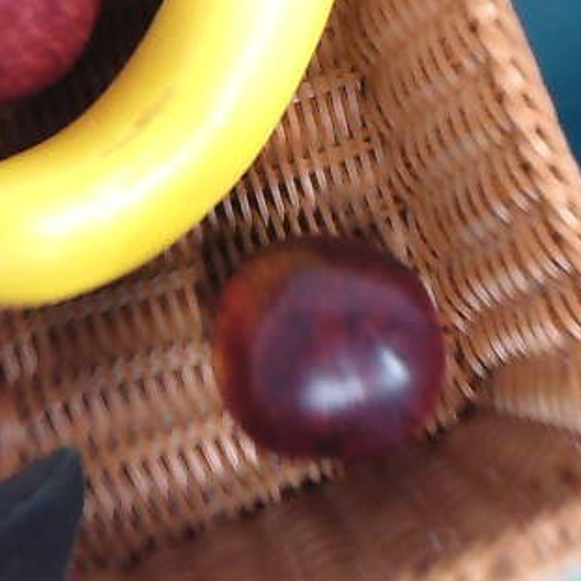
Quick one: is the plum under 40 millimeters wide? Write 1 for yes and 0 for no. 0
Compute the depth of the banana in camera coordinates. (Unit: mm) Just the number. 221
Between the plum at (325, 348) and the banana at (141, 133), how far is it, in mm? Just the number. 76
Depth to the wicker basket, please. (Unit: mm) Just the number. 232
